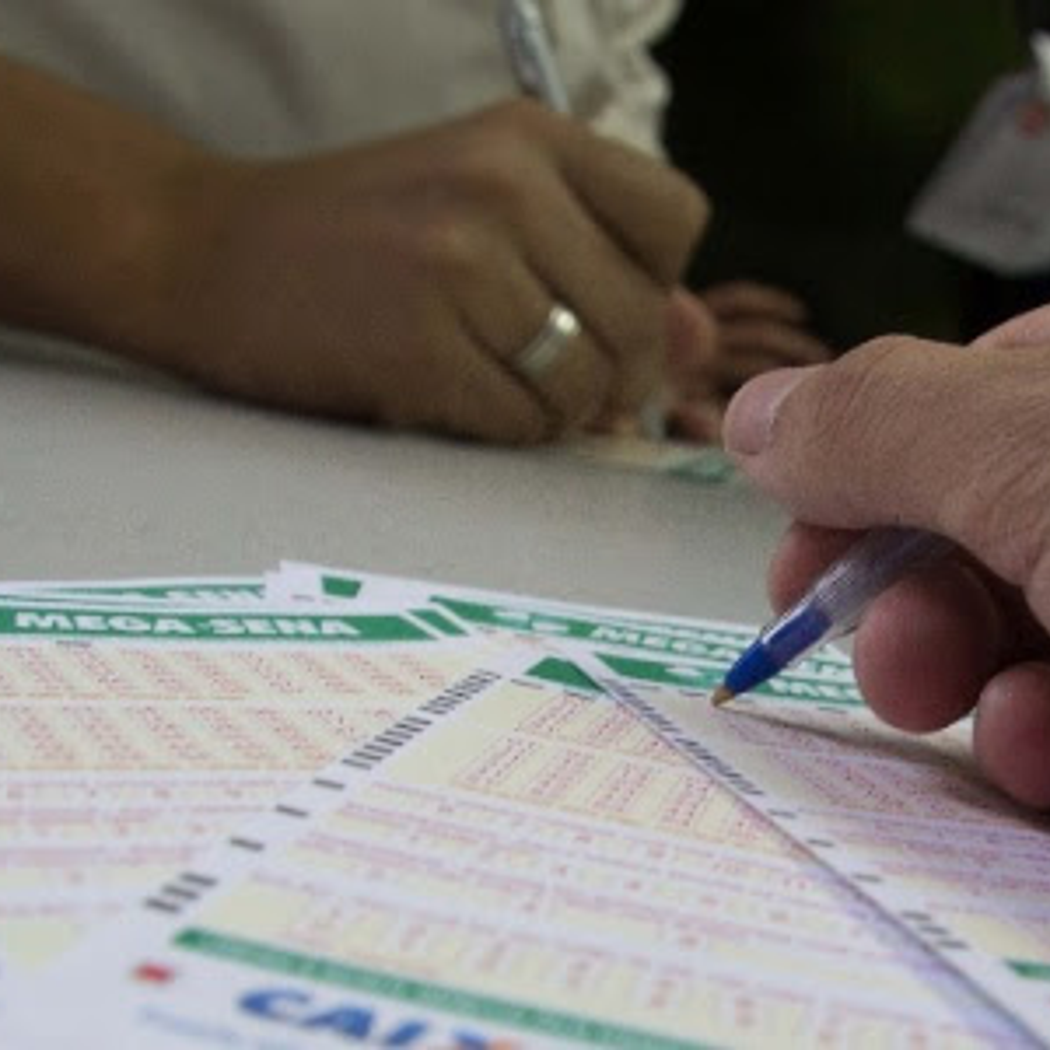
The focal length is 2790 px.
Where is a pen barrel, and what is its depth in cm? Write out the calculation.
Pixel: (873, 572)
Endpoints: (824, 610), (932, 533)
Span in the image = sqrt((932 - 824)^2 + (610 - 533)^2) = 133 px
Physical span ≈ 1.8 cm
Distance from the camera = focal length * physical span / span in the image = 2790 * 1.8 / 133 = 37.8 cm
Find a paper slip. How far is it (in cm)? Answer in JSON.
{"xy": [78, 743], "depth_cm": 31.9}
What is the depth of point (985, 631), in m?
0.37
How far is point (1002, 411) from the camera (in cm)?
34.2
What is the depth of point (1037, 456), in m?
0.34
